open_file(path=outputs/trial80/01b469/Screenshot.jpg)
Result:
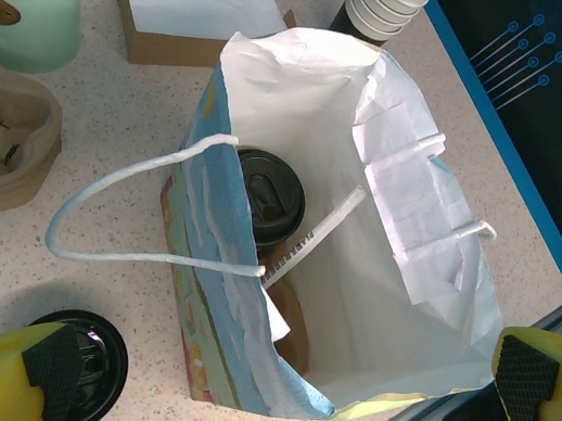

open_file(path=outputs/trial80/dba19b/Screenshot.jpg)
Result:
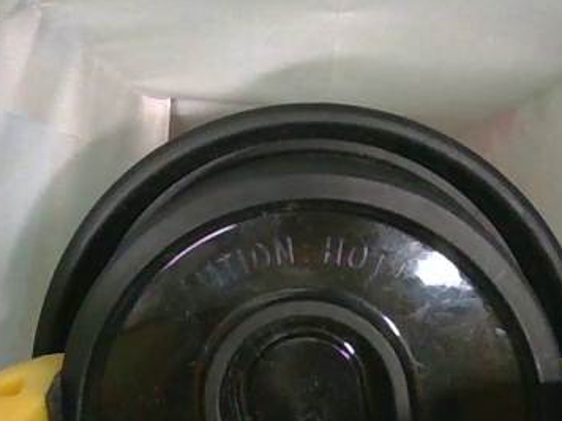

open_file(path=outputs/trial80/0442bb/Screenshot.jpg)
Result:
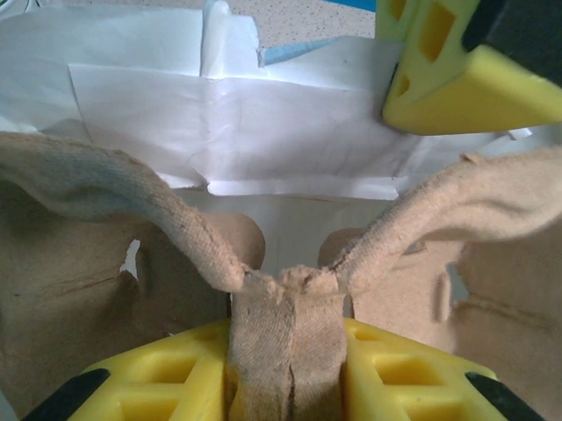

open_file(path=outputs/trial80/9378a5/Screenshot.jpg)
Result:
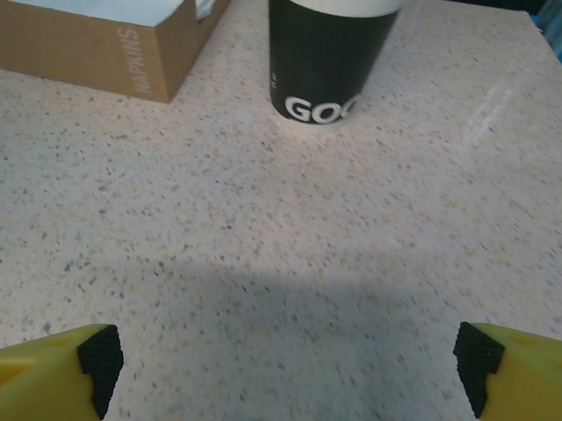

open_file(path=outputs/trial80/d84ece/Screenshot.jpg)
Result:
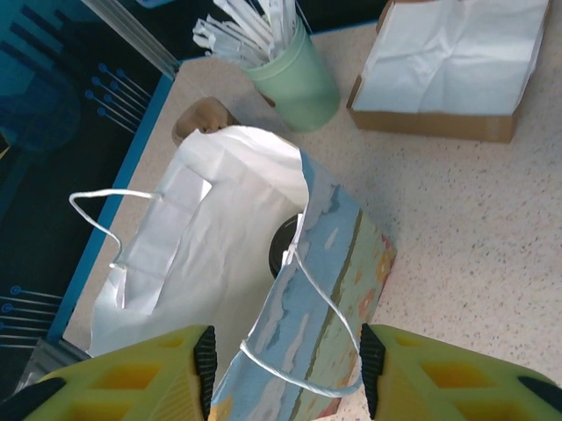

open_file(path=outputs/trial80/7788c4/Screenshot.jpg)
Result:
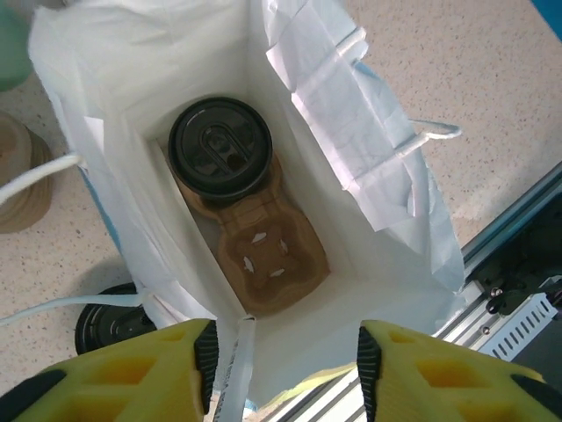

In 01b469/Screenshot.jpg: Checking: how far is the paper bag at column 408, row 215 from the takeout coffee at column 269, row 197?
12.0 centimetres
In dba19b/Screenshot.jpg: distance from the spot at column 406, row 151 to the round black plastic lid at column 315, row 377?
3.5 centimetres
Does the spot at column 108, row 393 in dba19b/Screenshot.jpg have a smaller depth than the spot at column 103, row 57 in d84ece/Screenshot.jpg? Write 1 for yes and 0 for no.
1
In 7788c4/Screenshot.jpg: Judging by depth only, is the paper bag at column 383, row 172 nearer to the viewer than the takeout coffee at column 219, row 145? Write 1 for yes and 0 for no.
1
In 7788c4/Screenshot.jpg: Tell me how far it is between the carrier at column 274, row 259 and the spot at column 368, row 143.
24.1 centimetres
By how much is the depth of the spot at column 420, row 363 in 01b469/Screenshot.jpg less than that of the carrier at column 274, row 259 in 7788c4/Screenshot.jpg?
11.8 centimetres
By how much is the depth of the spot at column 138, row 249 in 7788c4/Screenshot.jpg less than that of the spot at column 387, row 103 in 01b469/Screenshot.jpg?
12.6 centimetres
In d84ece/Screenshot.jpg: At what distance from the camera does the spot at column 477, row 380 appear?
6.4 centimetres
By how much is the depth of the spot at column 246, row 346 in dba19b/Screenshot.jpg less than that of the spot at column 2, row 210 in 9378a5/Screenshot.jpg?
11.5 centimetres
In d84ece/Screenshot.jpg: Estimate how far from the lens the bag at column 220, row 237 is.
35.7 centimetres
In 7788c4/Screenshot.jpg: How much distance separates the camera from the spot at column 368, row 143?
18.6 centimetres
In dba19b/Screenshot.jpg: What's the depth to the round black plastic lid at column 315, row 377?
8.0 centimetres
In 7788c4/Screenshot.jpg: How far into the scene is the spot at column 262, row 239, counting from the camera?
39.7 centimetres
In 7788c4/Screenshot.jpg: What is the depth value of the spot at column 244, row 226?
37.4 centimetres
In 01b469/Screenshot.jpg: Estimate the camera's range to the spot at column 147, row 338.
40.5 centimetres
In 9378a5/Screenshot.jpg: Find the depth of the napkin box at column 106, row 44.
22.4 centimetres
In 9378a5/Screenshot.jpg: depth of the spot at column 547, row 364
6.7 centimetres
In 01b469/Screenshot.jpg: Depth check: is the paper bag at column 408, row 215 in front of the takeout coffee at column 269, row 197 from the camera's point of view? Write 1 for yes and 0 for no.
1
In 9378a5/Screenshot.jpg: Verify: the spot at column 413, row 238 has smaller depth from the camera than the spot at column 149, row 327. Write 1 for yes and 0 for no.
0
